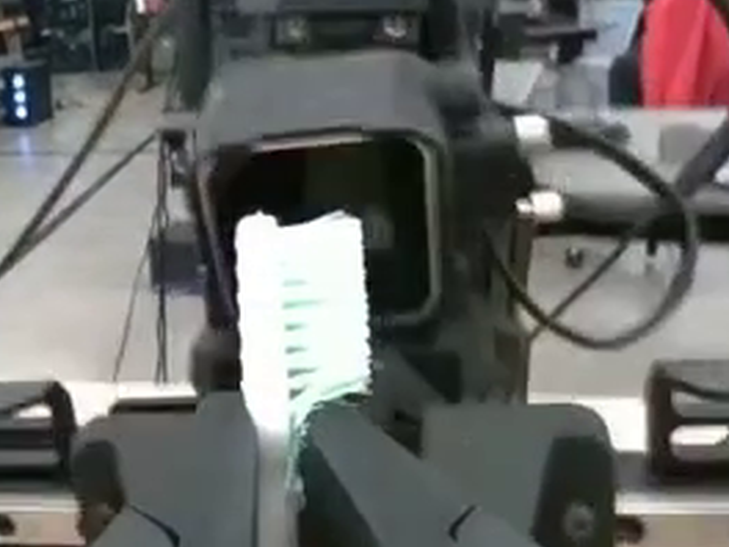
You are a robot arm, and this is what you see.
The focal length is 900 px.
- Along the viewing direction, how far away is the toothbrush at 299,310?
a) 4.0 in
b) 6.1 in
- a)
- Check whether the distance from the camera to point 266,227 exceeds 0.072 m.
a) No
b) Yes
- b)
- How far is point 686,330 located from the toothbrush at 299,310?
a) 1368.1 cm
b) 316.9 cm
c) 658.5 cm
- b)
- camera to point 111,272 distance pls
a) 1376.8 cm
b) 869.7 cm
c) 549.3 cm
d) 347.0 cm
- d)
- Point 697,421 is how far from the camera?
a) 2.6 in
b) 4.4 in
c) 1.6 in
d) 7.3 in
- d)
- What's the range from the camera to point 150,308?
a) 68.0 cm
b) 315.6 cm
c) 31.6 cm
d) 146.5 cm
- b)
